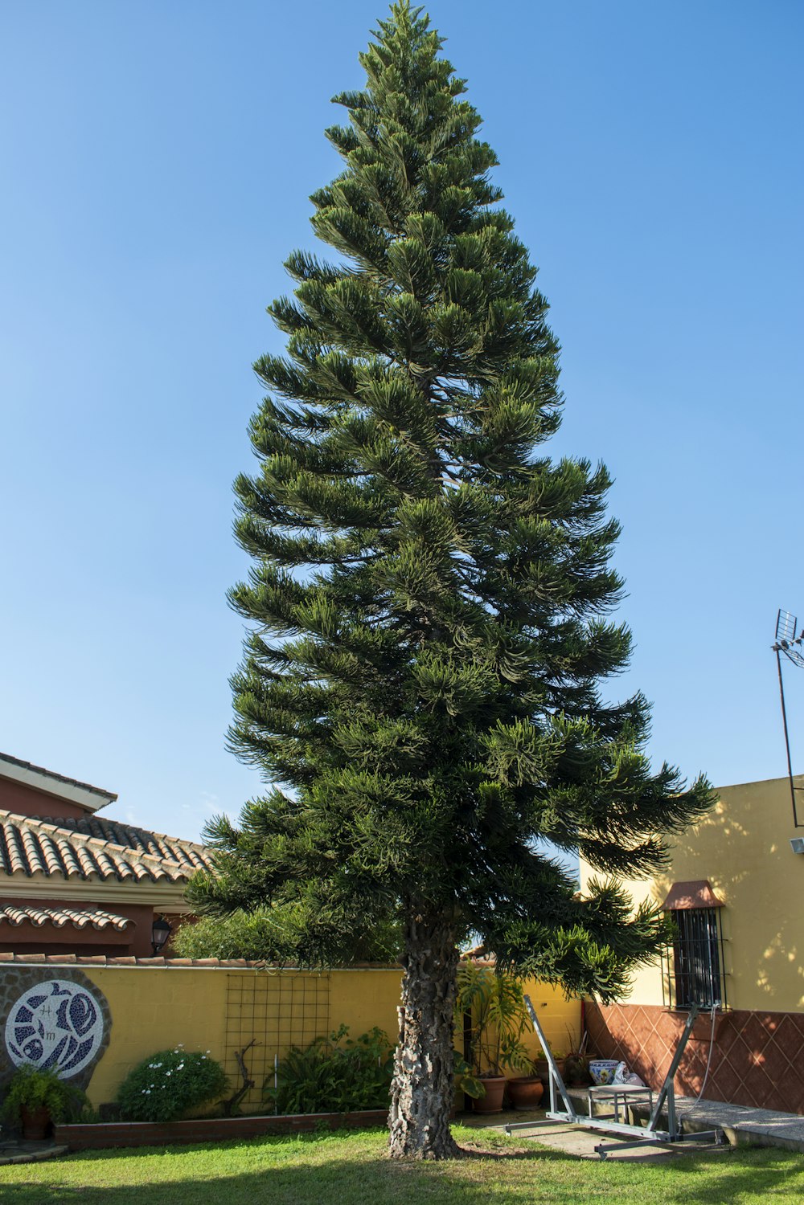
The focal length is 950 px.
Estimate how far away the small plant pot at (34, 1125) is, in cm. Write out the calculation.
Opposite edges: (36, 1106), (36, 1141)
Real span ~ 31.0 cm
Apparent span = 1141 - 1106 = 35 px
Distance = focal length * real span / apparent span = 950 * 31.0 / 35 = 841.4 cm
